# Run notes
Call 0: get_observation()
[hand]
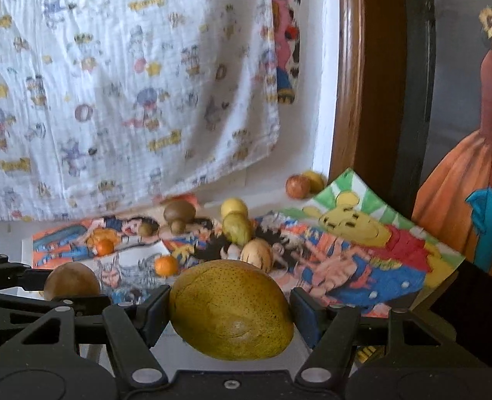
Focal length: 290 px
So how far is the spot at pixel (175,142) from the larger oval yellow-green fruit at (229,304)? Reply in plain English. The distance is about 49.4 cm.
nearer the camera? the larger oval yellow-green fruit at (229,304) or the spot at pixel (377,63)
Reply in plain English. That's the larger oval yellow-green fruit at (229,304).
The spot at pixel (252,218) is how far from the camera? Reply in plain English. Approximately 62.7 cm.
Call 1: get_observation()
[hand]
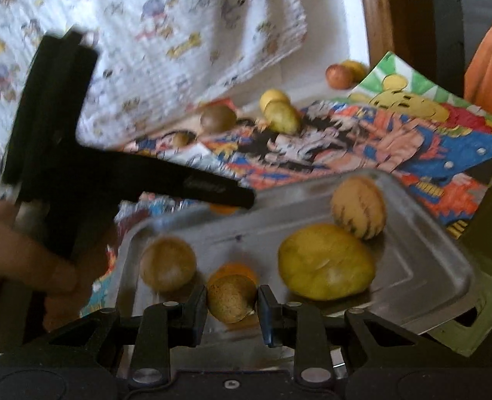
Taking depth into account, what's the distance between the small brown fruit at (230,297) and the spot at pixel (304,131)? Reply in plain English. approx 38.2 cm
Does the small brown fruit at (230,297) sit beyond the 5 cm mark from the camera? yes
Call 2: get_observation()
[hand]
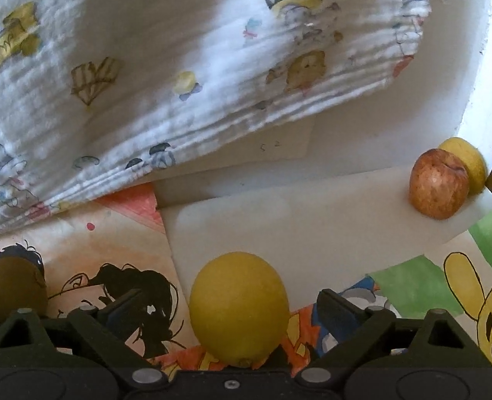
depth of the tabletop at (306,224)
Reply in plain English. 23.2 cm or so.
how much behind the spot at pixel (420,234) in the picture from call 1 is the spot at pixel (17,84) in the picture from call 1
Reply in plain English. My estimate is 13.4 cm.
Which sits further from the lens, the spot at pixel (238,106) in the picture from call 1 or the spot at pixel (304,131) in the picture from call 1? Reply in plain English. The spot at pixel (238,106) in the picture from call 1 is further away.
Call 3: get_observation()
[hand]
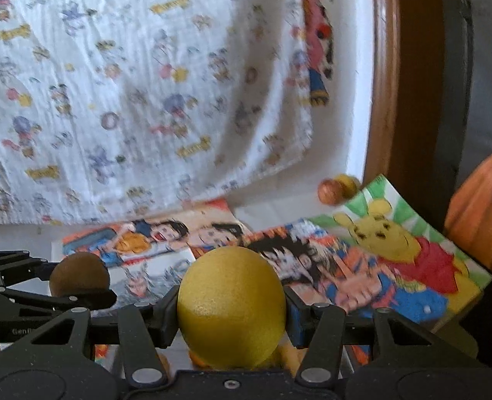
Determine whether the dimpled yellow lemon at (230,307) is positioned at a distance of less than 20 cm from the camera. yes
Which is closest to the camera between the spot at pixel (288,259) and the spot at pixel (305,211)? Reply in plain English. Closer: the spot at pixel (288,259)
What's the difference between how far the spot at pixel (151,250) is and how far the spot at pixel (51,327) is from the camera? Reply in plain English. Around 45.2 cm deeper.
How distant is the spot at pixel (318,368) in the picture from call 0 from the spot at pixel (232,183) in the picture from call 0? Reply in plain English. Close to 65.4 cm.
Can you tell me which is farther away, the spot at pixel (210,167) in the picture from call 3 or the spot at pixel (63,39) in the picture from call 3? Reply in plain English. The spot at pixel (210,167) in the picture from call 3 sits farther back.
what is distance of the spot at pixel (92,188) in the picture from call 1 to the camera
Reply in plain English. Roughly 12.9 cm.
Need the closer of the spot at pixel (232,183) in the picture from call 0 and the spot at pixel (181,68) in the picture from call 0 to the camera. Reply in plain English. It looks like the spot at pixel (181,68) in the picture from call 0 is nearer.
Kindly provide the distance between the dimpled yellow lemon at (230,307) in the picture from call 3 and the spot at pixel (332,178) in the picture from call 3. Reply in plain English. ~71.2 cm
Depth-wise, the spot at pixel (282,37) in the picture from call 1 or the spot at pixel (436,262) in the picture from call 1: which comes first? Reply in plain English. The spot at pixel (436,262) in the picture from call 1 is in front.
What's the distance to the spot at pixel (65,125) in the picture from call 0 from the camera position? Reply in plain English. That's 44.0 cm.
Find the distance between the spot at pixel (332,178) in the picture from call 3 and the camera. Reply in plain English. Close to 76.1 cm.
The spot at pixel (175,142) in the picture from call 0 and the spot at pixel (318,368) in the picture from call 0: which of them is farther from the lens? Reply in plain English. The farther one is the spot at pixel (175,142) in the picture from call 0.
